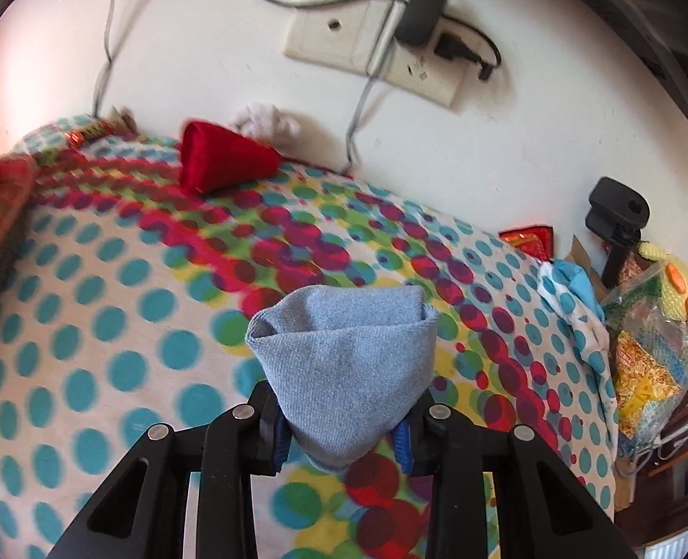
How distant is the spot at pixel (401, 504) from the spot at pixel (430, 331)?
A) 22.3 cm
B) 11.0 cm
B) 11.0 cm
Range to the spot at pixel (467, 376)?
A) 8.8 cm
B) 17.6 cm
B) 17.6 cm
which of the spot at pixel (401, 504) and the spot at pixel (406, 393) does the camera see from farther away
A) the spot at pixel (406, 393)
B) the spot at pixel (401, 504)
B) the spot at pixel (401, 504)
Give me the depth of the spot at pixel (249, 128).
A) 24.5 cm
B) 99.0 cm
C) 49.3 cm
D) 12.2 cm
A) 24.5 cm
